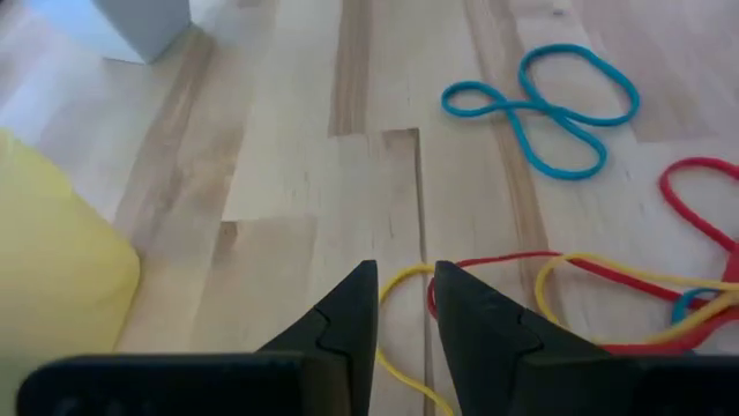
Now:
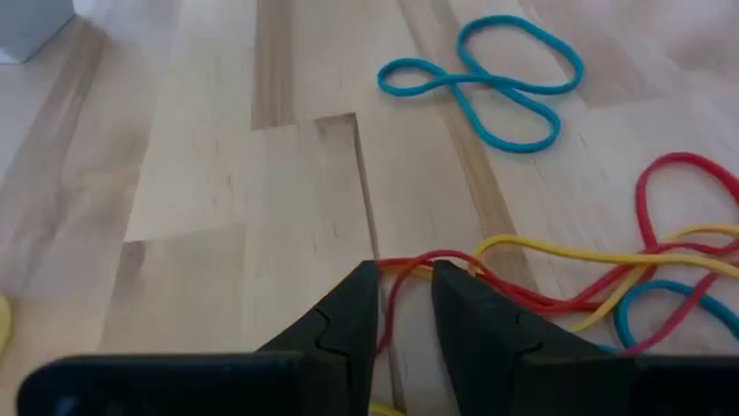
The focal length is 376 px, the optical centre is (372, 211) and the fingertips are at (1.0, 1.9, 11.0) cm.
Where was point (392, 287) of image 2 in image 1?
[428, 289]
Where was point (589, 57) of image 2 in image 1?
[647, 91]
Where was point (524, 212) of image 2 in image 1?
[560, 233]
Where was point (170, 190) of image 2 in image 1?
[259, 181]
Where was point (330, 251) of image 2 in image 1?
[386, 249]
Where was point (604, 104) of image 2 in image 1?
[655, 139]
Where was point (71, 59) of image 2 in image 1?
[186, 62]
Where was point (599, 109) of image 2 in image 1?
[649, 143]
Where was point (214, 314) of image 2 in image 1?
[287, 289]
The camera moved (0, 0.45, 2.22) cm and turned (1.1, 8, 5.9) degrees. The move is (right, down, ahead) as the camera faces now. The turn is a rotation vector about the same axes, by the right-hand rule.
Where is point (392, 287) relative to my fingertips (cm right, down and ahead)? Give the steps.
Same point in image 1: (428, 289)
Lens distortion: small
Corrected for the turn = (428, 289) rotated by (-1.1, -8, -5.9) degrees = (383, 292)
Disparity in x = 383 - 392 = -9 px, too small to triangulate
Estimated depth ≈ 11.1 cm
Right of the camera = (x - centre x) * depth / focal length = (392 - 372) * 11.1 / 376 = 0.6 cm
Down from the camera = (y - centre y) * depth / focal length = (287 - 211) * 11.1 / 376 = 2.2 cm
From the fingertips = (right, down, depth) - fingertips = (0.6, 2.2, 11.1) - (1.0, 1.9, 11.0) = (-0.4, 0.3, 0.1) cm
Is that point where the fingertips would close? yes
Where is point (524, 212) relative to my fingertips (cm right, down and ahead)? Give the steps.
Same point in image 1: (560, 233)
Lens distortion: small
Corrected for the turn = (560, 233) rotated by (-1.1, -8, -5.9) degrees = (500, 223)
Disparity in x = 500 - 524 = -24 px
Pixels from centre = 500 - 372 = 128 px
Depth = (focal length * move right - pixels from centre * move ahead) / disparity = (376 * 0 - 128 * 2.22) / (-24) = (0 - 284.16) / (-24) = -284.16 / (-24) = 11.8 cm
Right of the camera = (x - centre x) * depth / focal length = (524 - 372) * 11.8 / 376 = 4.8 cm
Down from the camera = (y - centre y) * depth / focal length = (212 - 211) * 11.8 / 376 = 0.0 cm
From the fingertips = (right, down, depth) - fingertips = (4.8, 0.0, 11.8) - (1.0, 1.9, 11.0) = (3.8, -1.9, 0.8) cm
Is that point where the fingertips would close? maybe
